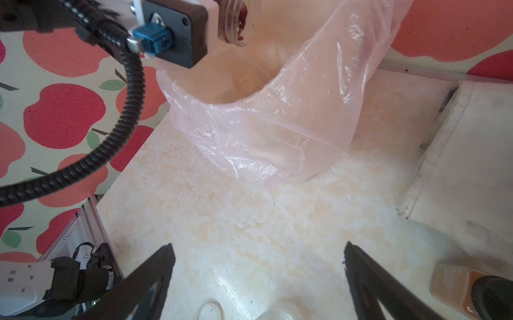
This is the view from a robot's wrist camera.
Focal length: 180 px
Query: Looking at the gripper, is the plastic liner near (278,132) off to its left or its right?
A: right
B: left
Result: A
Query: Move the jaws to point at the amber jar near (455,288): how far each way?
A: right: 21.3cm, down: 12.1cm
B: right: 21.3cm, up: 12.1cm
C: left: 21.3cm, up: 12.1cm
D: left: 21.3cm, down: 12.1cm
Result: A
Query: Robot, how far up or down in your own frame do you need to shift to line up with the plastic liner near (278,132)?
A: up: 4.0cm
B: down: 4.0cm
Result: A
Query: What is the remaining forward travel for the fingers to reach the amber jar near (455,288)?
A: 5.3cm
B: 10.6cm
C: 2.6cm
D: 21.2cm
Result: A
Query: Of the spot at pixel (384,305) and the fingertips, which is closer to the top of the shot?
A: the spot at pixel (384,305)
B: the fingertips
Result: B
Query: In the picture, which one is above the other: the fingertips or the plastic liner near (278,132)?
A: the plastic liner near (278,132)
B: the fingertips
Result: A
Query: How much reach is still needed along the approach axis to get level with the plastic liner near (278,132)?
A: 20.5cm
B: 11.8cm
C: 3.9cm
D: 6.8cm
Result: D
